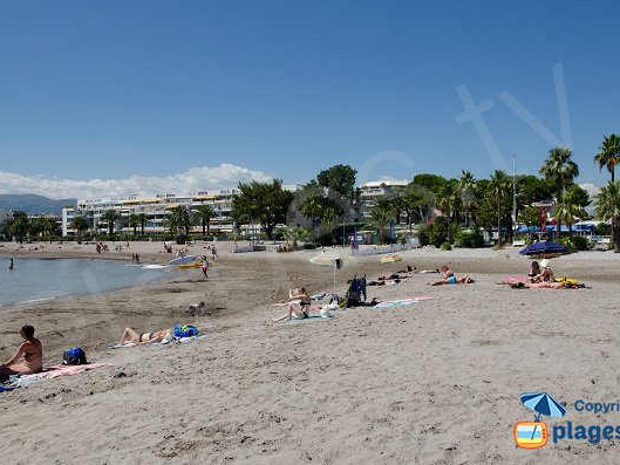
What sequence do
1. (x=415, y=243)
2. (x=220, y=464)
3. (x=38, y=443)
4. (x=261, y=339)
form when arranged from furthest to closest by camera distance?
(x=415, y=243)
(x=261, y=339)
(x=38, y=443)
(x=220, y=464)

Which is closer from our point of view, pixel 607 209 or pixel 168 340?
pixel 168 340

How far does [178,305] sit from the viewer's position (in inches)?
853

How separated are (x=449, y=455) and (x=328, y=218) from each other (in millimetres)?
65291

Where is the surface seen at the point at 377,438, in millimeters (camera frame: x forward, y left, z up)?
(5289, -699, -2121)

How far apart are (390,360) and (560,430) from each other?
11.6ft

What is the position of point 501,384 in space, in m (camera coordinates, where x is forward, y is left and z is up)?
(6.63, -2.48, -1.98)

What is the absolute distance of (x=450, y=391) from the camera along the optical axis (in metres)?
6.54

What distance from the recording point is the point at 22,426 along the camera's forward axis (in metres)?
6.91

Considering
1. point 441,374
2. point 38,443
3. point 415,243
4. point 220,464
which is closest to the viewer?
point 220,464

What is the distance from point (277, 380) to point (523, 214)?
199ft

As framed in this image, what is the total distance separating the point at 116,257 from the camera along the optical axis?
70.7 m

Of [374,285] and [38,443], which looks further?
[374,285]

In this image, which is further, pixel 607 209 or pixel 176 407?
pixel 607 209

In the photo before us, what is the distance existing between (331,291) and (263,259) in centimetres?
2967

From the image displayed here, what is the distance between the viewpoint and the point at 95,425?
6546 mm

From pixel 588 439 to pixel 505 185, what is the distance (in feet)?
160

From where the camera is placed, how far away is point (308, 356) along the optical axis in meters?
9.34

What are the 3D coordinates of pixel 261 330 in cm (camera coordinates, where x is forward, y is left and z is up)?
(1318, 122, -251)

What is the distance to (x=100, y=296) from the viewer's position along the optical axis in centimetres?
2553

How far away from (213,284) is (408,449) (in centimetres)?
2700

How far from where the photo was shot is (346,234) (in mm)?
78679

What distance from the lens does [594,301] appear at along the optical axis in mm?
14222
